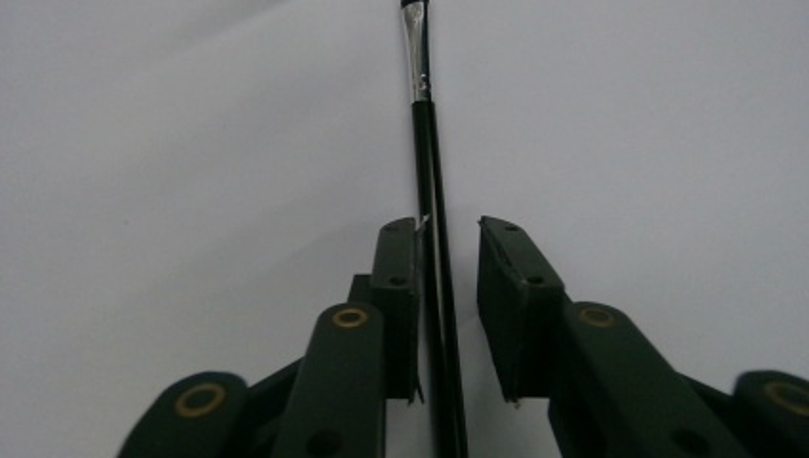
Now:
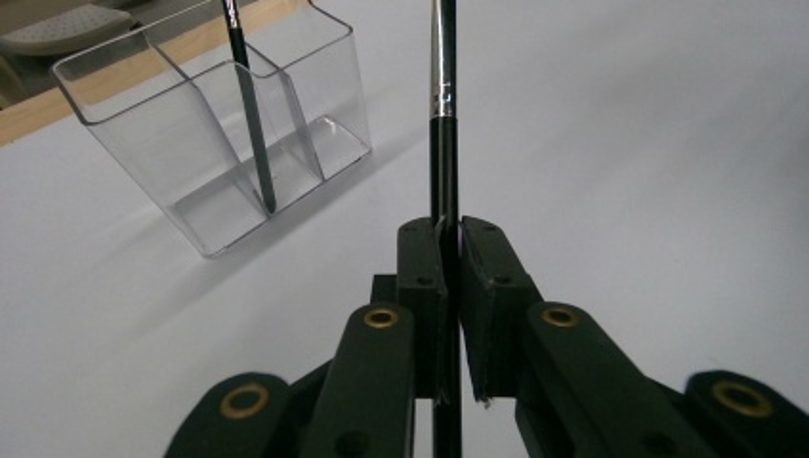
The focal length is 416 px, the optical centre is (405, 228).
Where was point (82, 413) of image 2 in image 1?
[108, 131]
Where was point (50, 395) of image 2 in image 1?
[59, 103]
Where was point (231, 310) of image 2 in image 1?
[326, 27]
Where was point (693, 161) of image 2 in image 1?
out of view
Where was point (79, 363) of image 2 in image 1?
[98, 68]
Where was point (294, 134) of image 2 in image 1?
out of view
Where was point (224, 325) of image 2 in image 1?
[315, 45]
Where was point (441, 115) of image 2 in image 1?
moved
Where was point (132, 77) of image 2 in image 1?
out of view
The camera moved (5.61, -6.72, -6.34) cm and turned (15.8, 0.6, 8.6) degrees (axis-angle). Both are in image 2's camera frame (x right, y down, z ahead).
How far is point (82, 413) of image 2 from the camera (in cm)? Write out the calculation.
Same point in image 1: (108, 131)
Lens distortion: small
Corrected for the turn = (108, 131) rotated by (-15.8, -0.6, -8.6) degrees = (102, 292)
Disparity in y = 292 - 413 = -121 px
Pixels from centre = 292 - 228 = 64 px
Depth = (focal length × move down - pixels from centre × move ahead) / disparity = (416 × (-6.72) - 64 × (-6.34)) / (-121) = (-2795.52 - (-405.76)) / (-121) = -2389.76 / (-121) = 19.8 cm
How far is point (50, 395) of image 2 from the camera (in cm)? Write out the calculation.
Same point in image 1: (59, 103)
Lens distortion: small
Corrected for the turn = (59, 103) rotated by (-15.8, -0.6, -8.6) degrees = (55, 272)
Disparity in y = 272 - 395 = -123 px
Pixels from centre = 272 - 228 = 44 px
Depth = (focal length × move down - pixels from centre × move ahead) / disparity = (416 × (-6.72) - 44 × (-6.34)) / (-123) = (-2795.52 - (-278.96)) / (-123) = -2516.56 / (-123) = 20.5 cm
